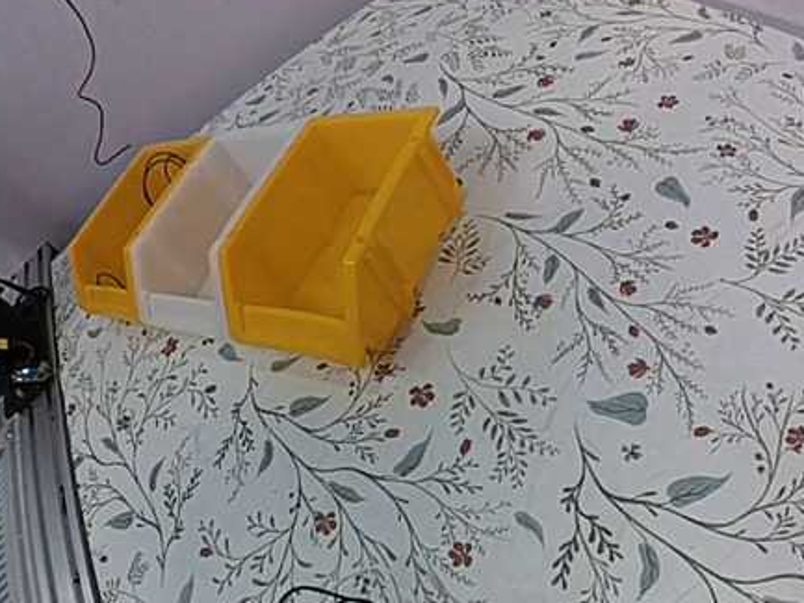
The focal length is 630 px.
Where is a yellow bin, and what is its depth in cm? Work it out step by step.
Position in the image: (325, 260)
Edge pixels: (285, 350), (395, 112)
Apparent span = √((395 - 285)² + (350 - 112)²) = 262 px
Physical span ≈ 18.3 cm
Distance = focal length · physical span / apparent span = 630 · 18.3 / 262 = 44.0 cm
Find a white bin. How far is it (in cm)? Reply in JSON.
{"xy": [177, 247], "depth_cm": 52.1}
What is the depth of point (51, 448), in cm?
52.5
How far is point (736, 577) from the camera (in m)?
0.24
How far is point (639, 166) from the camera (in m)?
0.41
